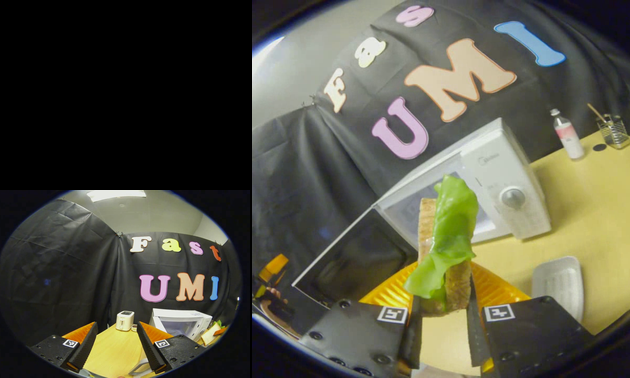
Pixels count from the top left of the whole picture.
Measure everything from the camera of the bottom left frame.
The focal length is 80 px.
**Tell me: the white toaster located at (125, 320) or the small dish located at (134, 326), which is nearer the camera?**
the white toaster

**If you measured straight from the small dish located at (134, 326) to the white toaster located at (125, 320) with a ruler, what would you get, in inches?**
6.5 inches

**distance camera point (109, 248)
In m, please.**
0.839 meters

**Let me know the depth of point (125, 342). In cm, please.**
39.8 centimeters

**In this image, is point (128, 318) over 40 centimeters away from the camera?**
yes

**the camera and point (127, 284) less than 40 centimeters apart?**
no

